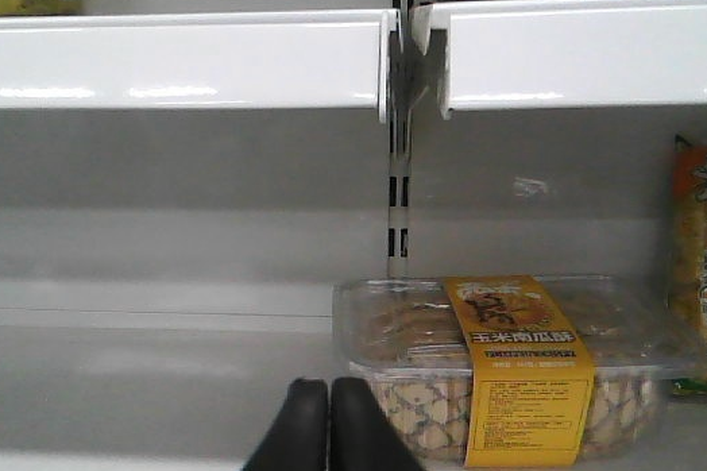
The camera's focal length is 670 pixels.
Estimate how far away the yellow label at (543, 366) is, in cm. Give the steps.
Actual size: about 7.4 cm
Edge pixels: (474, 375), (592, 361)
Apparent size = sqrt((592 - 474)^2 + (375 - 361)^2) = 119 px
Depth = focal length * actual size / apparent size = 670 * 7.4 / 119 = 41.7 cm
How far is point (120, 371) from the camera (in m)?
0.608
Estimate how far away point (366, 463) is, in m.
0.087
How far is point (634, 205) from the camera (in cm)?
58.5
